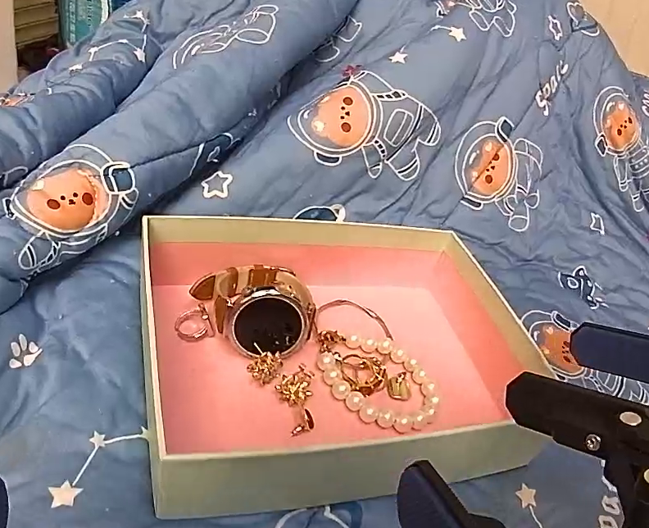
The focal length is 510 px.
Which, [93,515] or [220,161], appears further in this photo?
[220,161]

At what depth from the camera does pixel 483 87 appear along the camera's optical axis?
38.8cm

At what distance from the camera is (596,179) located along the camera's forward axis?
0.48 m

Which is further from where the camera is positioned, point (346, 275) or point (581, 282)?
point (581, 282)

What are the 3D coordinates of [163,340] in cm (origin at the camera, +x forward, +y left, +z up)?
(25.1, 8.4, -4.0)

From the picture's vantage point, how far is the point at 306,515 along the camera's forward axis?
19.5cm

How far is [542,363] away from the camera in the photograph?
248 millimetres

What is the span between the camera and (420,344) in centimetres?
30.6

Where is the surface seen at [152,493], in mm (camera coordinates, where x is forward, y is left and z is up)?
(173, 64, -89)

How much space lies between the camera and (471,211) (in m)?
0.41

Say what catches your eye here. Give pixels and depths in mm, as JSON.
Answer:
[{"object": "box", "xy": [335, 483], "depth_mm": 188}]

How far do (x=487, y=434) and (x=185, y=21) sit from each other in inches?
14.99

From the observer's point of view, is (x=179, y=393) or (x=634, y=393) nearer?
(x=179, y=393)

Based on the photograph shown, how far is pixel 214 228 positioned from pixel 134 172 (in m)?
0.06

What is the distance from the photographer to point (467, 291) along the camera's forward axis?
314mm

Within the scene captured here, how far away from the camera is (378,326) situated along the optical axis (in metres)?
0.31

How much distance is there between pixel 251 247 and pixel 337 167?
0.10 meters

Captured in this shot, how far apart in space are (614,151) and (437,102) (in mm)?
248
